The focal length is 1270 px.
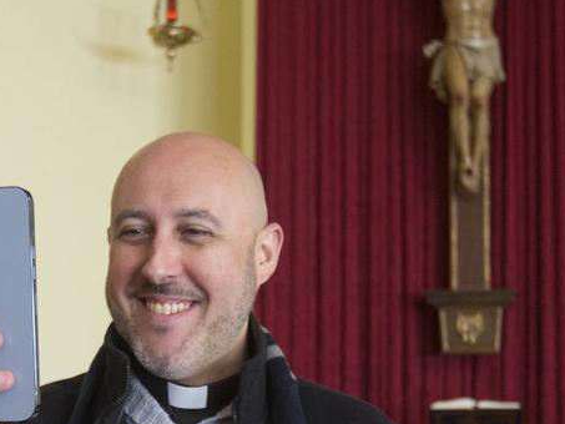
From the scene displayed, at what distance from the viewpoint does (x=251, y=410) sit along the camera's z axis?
1857mm

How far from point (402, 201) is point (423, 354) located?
3.30ft

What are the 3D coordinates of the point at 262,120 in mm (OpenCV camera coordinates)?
(-139, -610, 8547)

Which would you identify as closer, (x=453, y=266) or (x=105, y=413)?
(x=105, y=413)

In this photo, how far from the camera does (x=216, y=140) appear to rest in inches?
79.0

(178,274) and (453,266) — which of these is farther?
(453,266)

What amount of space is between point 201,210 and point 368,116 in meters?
6.73

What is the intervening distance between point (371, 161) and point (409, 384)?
148cm

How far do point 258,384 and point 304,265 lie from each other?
6.50 m

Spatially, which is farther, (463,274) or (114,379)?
(463,274)

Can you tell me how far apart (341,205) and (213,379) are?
21.3 feet

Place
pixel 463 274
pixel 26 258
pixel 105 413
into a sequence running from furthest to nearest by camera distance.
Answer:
pixel 463 274, pixel 105 413, pixel 26 258

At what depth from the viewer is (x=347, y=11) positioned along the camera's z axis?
865 cm

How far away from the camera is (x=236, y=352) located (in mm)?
1997

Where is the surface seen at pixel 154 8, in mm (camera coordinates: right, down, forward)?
(-872, -1380, 8617)

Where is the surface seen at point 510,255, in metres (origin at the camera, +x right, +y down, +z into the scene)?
(1.43, 0.28, 8.23)

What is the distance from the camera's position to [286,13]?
28.5ft

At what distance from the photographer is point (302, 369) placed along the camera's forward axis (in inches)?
328

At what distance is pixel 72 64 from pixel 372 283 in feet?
8.12

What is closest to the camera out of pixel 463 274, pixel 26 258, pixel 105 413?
pixel 26 258

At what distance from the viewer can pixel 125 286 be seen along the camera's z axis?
73.2 inches

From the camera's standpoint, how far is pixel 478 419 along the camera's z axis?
670 centimetres

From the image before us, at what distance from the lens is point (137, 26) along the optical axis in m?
8.85
